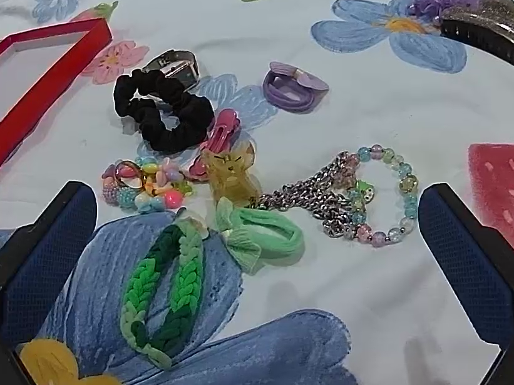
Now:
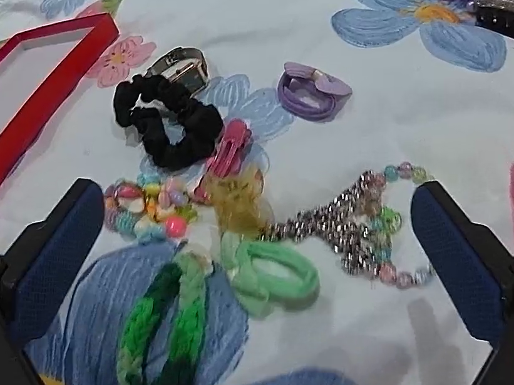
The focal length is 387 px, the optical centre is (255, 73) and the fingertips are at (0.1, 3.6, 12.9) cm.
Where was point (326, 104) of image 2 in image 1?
[306, 98]
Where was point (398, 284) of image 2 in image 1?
[374, 243]
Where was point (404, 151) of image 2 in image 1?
[375, 136]
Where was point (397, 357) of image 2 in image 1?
[377, 302]
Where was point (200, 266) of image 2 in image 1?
[197, 230]
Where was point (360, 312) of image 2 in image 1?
[342, 266]
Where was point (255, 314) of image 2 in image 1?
[248, 269]
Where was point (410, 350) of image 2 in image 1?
[388, 296]
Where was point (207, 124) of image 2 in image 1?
[200, 114]
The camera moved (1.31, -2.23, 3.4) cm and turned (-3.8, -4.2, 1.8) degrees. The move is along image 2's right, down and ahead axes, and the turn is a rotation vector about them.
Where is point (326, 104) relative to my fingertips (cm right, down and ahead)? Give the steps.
In image 1: (306, 98)
Lens distortion: small
Without the rotation = (306, 98) rotated by (3.8, 4.2, -1.8) degrees = (335, 70)
Shift in y = 70 - 104 = -34 px
Pixels from centre = 70 - 73 = -3 px
Depth = (focal length × move down - pixels from centre × move ahead) / shift = (387 × (-2.23) - (-3) × 3.4) / (-34) = (-863.01 - (-10.2)) / (-34) = -852.81 / (-34) = 25.1 cm
Right of the camera = (x - centre x) × depth / focal length = (326 - 255) × 25.1 / 387 = 4.6 cm
Down from the camera = (y - centre y) × depth / focal length = (104 - 73) × 25.1 / 387 = 2.0 cm
From the fingertips = (right, down, depth) - fingertips = (4.6, 2.0, 25.1) - (0.1, 3.6, 12.9) = (4.5, -1.6, 12.2) cm
Would closing now pinch that exact spot? no
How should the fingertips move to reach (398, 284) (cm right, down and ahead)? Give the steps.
In image 1: (374, 243)
Lens distortion: too large to triangulate
Estimated depth ≈ 15.1 cm
Right of the camera ≈ 6.6 cm
Down from the camera ≈ 9.8 cm
From the fingertips = (right, down, depth) - fingertips = (6.6, 9.8, 15.1) - (0.1, 3.6, 12.9) = (6.5, 6.2, 2.2) cm
Would closing now pinch that exact spot? no
